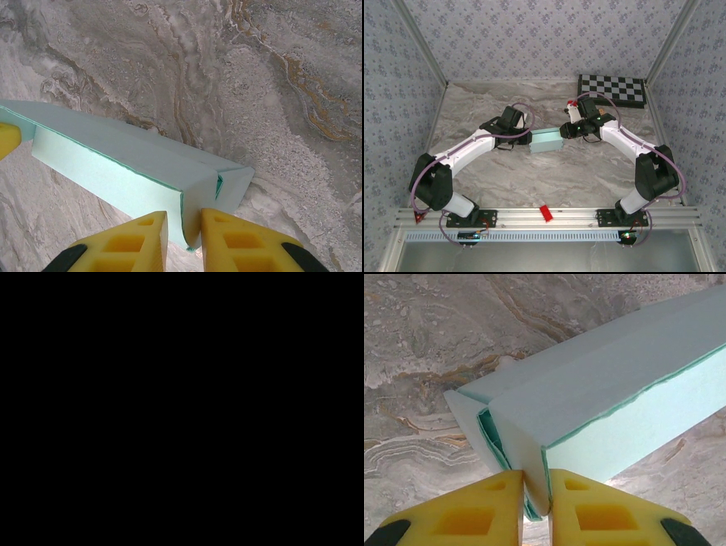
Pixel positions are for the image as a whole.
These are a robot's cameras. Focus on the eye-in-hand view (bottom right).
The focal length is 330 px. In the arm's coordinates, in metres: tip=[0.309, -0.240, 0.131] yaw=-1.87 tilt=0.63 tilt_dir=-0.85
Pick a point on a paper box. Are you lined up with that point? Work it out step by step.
Paper box: at (634, 373)
Going straight down, the gripper lands at: (534, 488)
Error right in the picture ≈ 0.034 m
Error up in the picture ≈ 0.032 m
Picture right, in the arm's axes = (cos(yaw), sin(yaw)) = (cos(-1.87), sin(-1.87)) = (-0.295, -0.956)
Picture up, in the arm's axes = (-sin(yaw), cos(yaw)) = (0.956, -0.295)
Move = error right * picture right + error up * picture up = 0.034 * (-0.295, -0.956) + 0.032 * (0.956, -0.295) = (0.021, -0.042) m
Goal = tip + move = (0.309, -0.240) + (0.021, -0.042) = (0.330, -0.282) m
Length of the move = sqrt(0.021^2 + (-0.042)^2) = 0.047 m
Lined up (within 0.02 m)? 0.047 >= 0.02, so no
